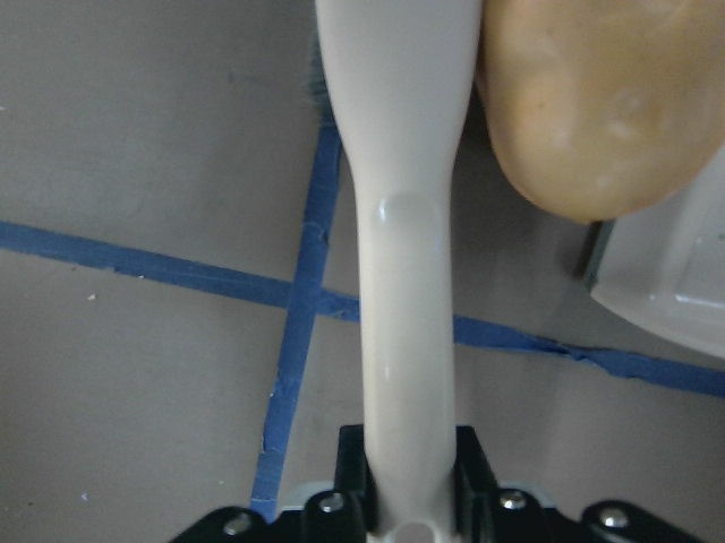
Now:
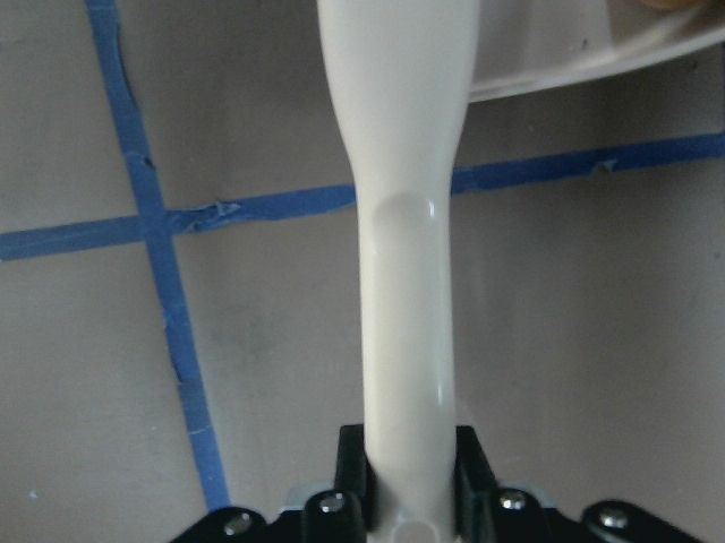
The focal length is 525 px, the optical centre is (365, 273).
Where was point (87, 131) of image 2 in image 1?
[278, 187]
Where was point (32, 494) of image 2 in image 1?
[83, 496]
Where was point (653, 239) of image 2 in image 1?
out of view
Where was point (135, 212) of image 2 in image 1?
[290, 279]
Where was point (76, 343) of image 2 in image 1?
[181, 378]
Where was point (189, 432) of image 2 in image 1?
[252, 498]
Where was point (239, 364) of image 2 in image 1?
[327, 457]
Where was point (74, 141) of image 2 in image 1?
[261, 192]
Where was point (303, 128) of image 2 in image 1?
[489, 261]
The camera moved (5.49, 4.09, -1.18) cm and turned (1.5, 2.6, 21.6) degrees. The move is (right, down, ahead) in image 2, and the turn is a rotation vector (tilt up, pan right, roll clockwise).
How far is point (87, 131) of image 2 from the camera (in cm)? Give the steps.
Match in image 1: (278, 187)
Lens distortion: small
Without the rotation = (278, 187) rotated by (-1.5, -2.6, -21.6) degrees = (231, 243)
Parallax in x = 231 - 87 = 144 px
Pixels from centre = 231 - 365 = -134 px
Depth = (focal length * move right - pixels from centre * move ahead) / parallax = (525 * 5.49 - (-134) * (-1.18)) / 144 = (2882.25 - 158.12) / 144 = 2724.13 / 144 = 18.9 cm
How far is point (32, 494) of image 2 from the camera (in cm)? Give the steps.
Match in image 1: (83, 496)
Lens distortion: small
Without the rotation = (83, 496) rotated by (-1.5, -2.6, -21.6) degrees = (157, 614)
Parallax in x = 157 - 32 = 125 px
Pixels from centre = 157 - 365 = -208 px
Depth = (focal length * move right - pixels from centre * move ahead) / parallax = (525 * 5.49 - (-208) * (-1.18)) / 125 = (2882.25 - 245.44) / 125 = 2636.81 / 125 = 21.1 cm
